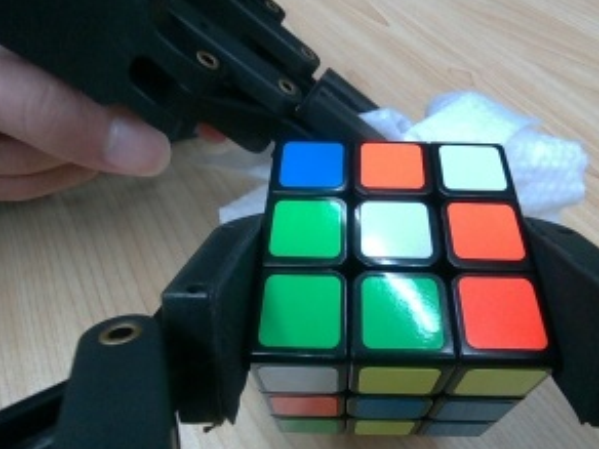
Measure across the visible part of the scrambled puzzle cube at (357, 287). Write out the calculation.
Real size ≈ 4.8 cm
Edges: (258, 286), (537, 291)
Size in the image = sqrt((537 - 258)^2 + (291 - 286)^2) = 279 px
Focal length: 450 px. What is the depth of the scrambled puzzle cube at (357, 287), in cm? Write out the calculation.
Distance = focal length * real size / size in the image = 450 * 4.8 / 279 = 7.7 cm
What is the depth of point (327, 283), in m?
0.076
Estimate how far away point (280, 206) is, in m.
0.086
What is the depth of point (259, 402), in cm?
15.1
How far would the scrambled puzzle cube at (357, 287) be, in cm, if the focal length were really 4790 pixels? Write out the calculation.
Distance = focal length * real size / size in the image = 4790 * 4.8 / 279 = 82.4 cm
